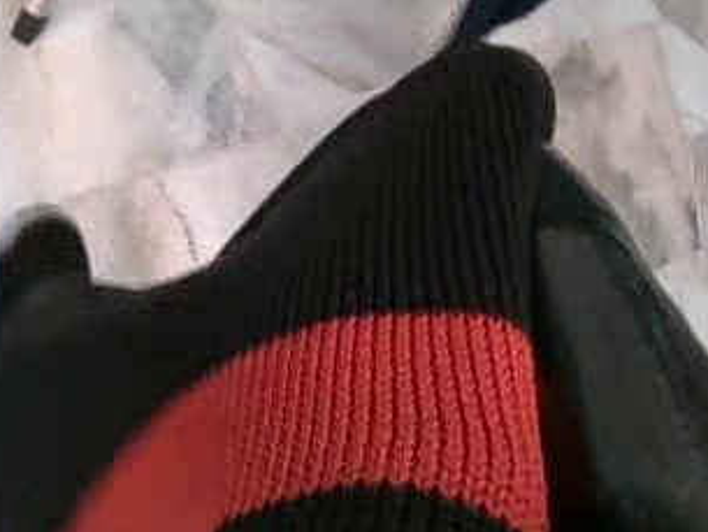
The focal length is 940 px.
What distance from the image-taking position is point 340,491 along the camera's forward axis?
0.219ft

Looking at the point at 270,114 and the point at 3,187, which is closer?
the point at 3,187

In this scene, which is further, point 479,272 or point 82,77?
point 82,77

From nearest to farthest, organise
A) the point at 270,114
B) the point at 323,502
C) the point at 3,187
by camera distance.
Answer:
the point at 323,502 < the point at 3,187 < the point at 270,114

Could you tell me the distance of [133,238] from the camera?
3.074 feet

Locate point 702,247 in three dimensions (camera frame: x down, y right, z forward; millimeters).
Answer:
(-23, 431, 1199)

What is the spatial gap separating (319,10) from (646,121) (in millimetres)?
455

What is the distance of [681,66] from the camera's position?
131.3cm

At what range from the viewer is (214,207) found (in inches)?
38.62

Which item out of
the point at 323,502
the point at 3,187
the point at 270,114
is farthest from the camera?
the point at 270,114

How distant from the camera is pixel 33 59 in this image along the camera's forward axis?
97.0 centimetres

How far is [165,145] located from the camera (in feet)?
3.24

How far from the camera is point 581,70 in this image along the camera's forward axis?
1.24 meters

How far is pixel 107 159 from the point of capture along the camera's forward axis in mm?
958

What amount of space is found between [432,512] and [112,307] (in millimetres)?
66

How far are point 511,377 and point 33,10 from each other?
98.8 centimetres

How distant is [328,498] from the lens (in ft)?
0.22

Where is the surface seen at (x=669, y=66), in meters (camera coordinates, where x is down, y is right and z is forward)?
(-0.272, 0.429, 1.304)

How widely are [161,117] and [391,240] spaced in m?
0.96

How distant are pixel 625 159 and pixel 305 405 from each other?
47.33 inches

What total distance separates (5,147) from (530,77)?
912 mm

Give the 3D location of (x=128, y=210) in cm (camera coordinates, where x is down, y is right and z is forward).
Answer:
(-5.6, -22.8, 94.6)
